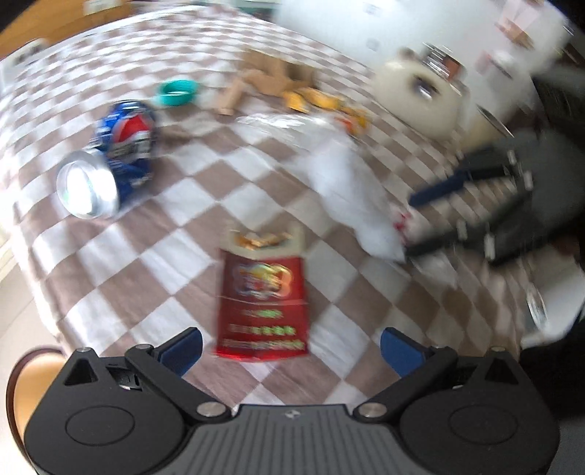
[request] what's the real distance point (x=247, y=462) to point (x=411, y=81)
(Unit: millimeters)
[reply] About 479 mm.
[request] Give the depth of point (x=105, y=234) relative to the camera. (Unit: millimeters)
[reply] About 168 mm.
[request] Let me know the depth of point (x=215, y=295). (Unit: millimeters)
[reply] About 172 mm.
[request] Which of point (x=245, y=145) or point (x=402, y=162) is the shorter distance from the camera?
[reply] Point (x=245, y=145).
